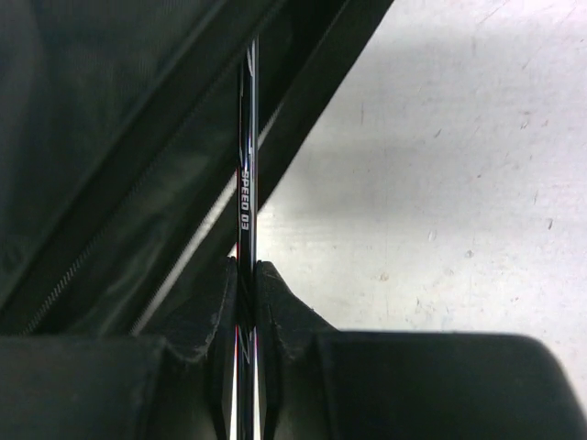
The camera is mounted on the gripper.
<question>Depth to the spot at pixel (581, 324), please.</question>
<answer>22.0 cm.</answer>
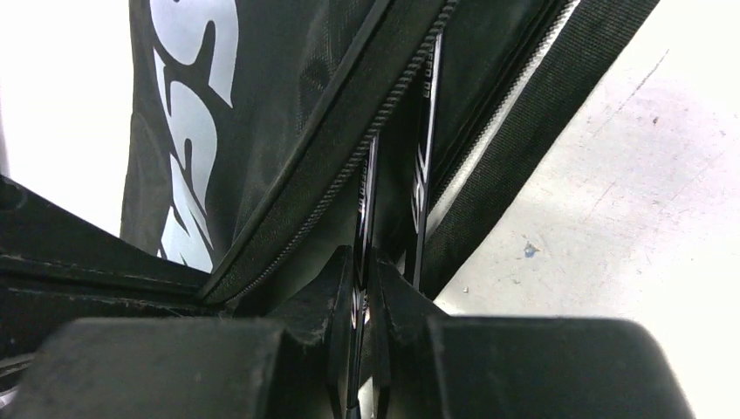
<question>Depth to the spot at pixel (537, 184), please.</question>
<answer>12.7 cm.</answer>
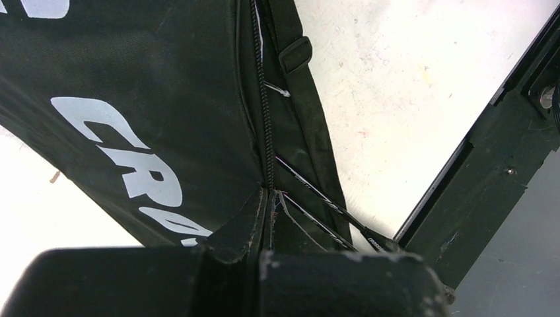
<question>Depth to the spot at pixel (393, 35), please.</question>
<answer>29.5 cm.</answer>
